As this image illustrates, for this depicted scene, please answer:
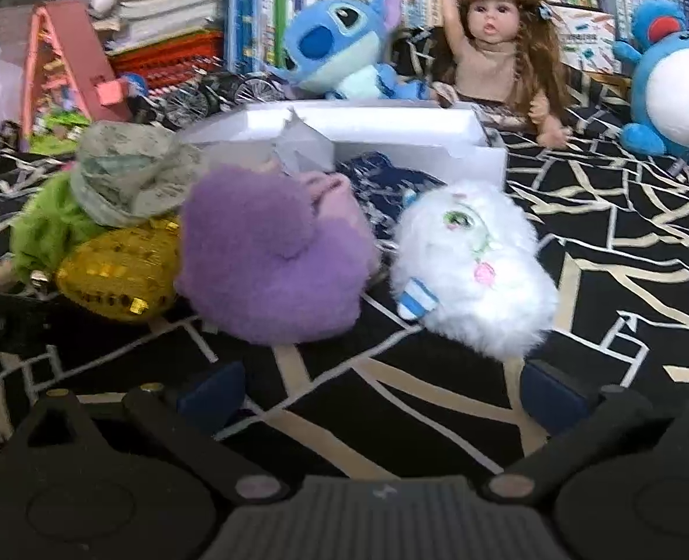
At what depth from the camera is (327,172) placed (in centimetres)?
24.9

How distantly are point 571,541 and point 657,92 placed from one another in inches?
21.44

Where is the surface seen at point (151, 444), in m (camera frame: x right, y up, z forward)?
(-0.037, -0.031, 0.073)

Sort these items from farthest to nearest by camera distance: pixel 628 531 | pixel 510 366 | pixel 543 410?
pixel 510 366 > pixel 543 410 > pixel 628 531

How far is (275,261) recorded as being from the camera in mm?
152

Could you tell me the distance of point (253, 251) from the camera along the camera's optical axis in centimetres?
15.0

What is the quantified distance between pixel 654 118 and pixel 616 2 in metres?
0.235

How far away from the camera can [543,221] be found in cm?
26.8

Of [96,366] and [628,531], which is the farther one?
[96,366]

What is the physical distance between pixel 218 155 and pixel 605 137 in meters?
0.489

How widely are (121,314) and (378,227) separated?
131 mm

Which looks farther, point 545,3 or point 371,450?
point 545,3

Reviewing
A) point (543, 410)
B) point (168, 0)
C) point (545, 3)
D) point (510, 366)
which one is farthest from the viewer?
point (168, 0)

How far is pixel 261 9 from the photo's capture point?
1.857ft

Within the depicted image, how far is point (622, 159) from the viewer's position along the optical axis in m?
0.398

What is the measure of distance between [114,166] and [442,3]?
45.6 centimetres

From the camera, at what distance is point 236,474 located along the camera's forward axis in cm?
6.2

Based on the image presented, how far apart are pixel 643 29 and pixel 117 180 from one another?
0.620 metres

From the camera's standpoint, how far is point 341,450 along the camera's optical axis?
13.3 centimetres

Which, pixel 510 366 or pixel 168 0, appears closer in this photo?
pixel 510 366

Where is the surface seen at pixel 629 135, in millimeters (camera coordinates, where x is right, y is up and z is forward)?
(347, 175, 430)

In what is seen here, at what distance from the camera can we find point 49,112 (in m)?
0.540

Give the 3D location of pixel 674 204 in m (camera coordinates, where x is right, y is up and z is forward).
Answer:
(0.286, 0.063, 0.297)
